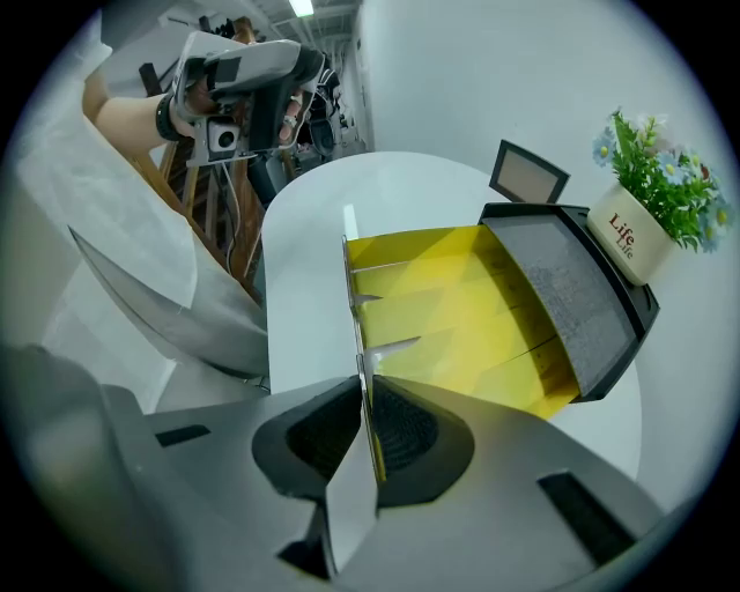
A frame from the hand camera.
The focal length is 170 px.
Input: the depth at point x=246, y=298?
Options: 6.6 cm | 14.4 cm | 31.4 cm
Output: 31.4 cm
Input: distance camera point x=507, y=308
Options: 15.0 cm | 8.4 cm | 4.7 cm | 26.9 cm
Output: 15.0 cm
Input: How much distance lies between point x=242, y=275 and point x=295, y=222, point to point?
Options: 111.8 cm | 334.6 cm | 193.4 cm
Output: 111.8 cm
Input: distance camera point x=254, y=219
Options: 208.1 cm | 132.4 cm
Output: 132.4 cm
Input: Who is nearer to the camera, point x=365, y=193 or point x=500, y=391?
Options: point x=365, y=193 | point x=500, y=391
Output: point x=500, y=391
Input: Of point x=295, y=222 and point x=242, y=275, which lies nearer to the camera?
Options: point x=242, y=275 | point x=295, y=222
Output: point x=295, y=222
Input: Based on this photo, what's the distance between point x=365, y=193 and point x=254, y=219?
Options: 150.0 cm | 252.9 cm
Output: 150.0 cm
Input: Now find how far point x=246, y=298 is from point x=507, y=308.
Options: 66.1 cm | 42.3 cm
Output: 42.3 cm
